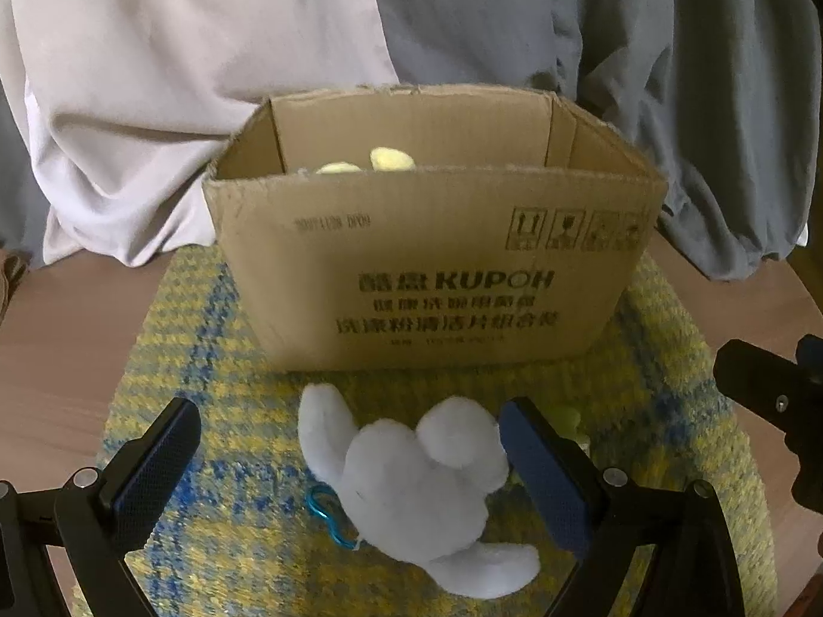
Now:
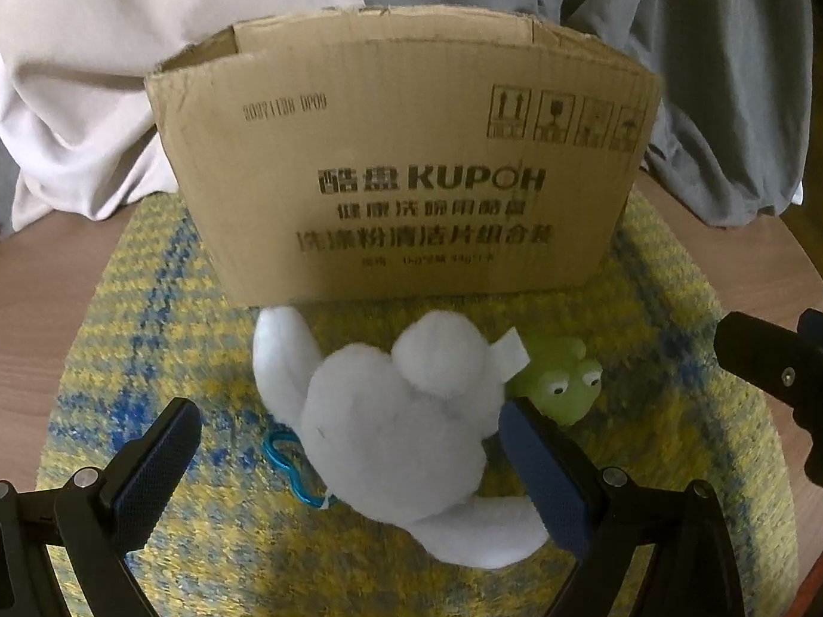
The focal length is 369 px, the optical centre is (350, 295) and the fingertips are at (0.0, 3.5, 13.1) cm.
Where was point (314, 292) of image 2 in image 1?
[347, 363]
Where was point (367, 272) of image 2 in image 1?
[394, 349]
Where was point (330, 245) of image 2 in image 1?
[365, 329]
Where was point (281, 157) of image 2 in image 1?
[327, 261]
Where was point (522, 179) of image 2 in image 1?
[533, 279]
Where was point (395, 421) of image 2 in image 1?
[417, 485]
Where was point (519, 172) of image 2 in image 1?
[531, 274]
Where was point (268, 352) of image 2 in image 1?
[313, 424]
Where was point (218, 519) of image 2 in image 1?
[261, 555]
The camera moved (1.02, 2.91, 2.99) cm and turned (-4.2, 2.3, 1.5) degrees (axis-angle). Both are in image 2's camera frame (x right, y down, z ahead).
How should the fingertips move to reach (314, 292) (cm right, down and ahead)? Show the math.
Same point in image 1: (347, 363)
Lens distortion: small
Corrected for the turn = (347, 363) rotated by (4.2, -2.3, -1.5) degrees = (334, 336)
Parallax in y = 336 − 292 = 44 px
Pixels from centre = 336 − 295 = 41 px
Depth = (focal length × move down − pixels from centre × move ahead) / parallax = (369 × 2.91 − 41 × 2.99) / 44 = (1073.79 − 122.59) / 44 = 951.2 / 44 = 21.6 cm
Right of the camera = (x − centre x) × depth / focal length = (314 − 350) × 21.6 / 369 = -2.1 cm
Down from the camera = (y − centre y) × depth / focal length = (292 − 295) × 21.6 / 369 = -0.2 cm
Offset = (right, down, depth) − fingertips = (-2.1, -0.2, 21.6) − (0.0, 3.5, 13.1) = (-2.1, -3.7, 8.5) cm
Between the fingers? no
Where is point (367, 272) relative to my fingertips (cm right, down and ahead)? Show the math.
Same point in image 1: (394, 349)
Lens distortion: small
Corrected for the turn = (394, 349) rotated by (4.2, -2.3, -1.5) degrees = (380, 320)
Parallax in y = 320 − 272 = 48 px
Pixels from centre = 320 − 295 = 25 px
Depth = (focal length × move down − pixels from centre × move ahead) / parallax = (369 × 2.91 − 25 × 2.99) / 48 = (1073.79 − 74.75) / 48 = 999.04 / 48 = 20.8 cm
Right of the camera = (x − centre x) × depth / focal length = (367 − 350) × 20.8 / 369 = 1.0 cm
Down from the camera = (y − centre y) × depth / focal length = (272 − 295) × 20.8 / 369 = -1.3 cm
Offset = (right, down, depth) − fingertips = (1.0, -1.3, 20.8) − (0.0, 3.5, 13.1) = (1.0, -4.8, 7.7) cm
Between the fingers? no
